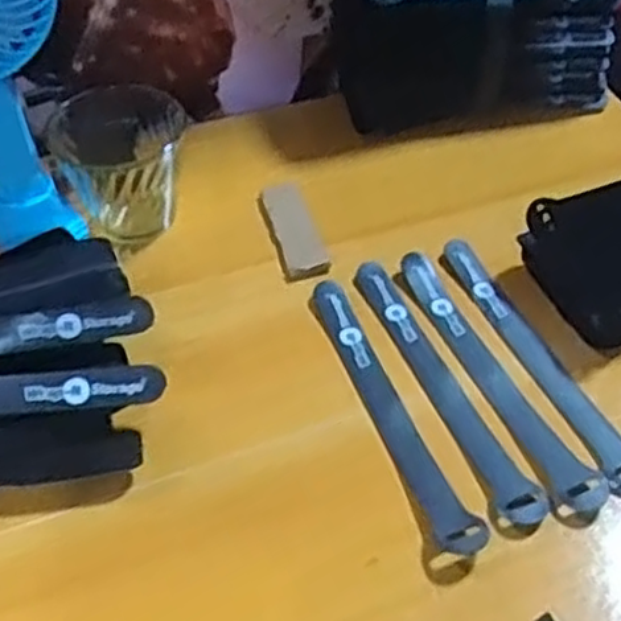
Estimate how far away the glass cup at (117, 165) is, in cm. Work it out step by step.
Edge pixels: (119, 85), (120, 245)
Actual span: about 10.9 cm
Span in the image = sqrt((120 - 119)^2 + (245 - 85)^2) = 160 px
Focal length: about 890 px
Distance = focal length * actual span / span in the image = 890 * 10.9 / 160 = 60.6 cm
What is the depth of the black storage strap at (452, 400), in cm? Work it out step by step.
Edge pixels: (355, 273), (536, 524)
Actual span: about 17.8 cm
Span in the image = sqrt((536 - 355)^2 + (524 - 273)^2) = 309 px
Distance = focal length * actual span / span in the image = 890 * 17.8 / 309 = 51.3 cm
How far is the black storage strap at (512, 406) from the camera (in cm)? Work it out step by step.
Edge pixels: (401, 268), (597, 512)
Actual span: about 18.0 cm
Span in the image = sqrt((597 - 401)^2 + (512 - 268)^2) = 313 px
Distance = focal length * actual span / span in the image = 890 * 18.0 / 313 = 51.2 cm
